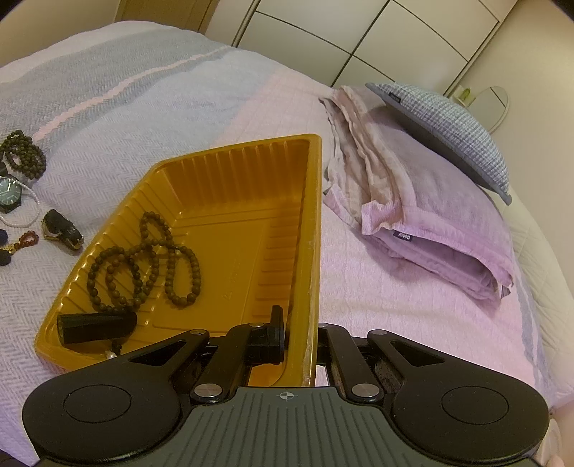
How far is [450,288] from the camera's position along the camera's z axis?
49.4 centimetres

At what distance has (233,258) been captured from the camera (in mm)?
237

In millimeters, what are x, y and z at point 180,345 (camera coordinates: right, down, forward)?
(-34, 31, 78)

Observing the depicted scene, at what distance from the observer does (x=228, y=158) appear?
269 millimetres

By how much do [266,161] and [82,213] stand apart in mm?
214

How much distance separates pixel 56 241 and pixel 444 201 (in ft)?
1.790

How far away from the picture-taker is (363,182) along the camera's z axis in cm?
50.1

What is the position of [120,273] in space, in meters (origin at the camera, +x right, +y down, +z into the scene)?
(-0.152, 0.023, 0.214)

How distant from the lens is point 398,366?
0.065 meters

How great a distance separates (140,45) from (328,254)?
2.800ft

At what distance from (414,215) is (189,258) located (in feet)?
1.070

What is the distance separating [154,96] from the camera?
1.438ft

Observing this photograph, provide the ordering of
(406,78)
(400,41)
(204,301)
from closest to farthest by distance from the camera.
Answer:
(204,301)
(400,41)
(406,78)

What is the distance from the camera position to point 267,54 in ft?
5.607

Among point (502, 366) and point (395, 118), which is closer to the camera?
point (502, 366)

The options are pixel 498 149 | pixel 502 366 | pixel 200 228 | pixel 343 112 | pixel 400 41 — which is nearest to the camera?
pixel 200 228

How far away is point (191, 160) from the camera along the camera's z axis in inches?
11.05

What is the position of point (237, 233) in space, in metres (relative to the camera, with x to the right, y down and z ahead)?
(-0.047, -0.014, 0.261)

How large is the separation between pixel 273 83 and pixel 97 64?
0.577 meters

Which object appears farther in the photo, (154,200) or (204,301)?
(154,200)

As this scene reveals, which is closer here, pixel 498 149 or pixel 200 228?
pixel 200 228

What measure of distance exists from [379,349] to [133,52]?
86.8cm

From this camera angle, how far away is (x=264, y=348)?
88mm
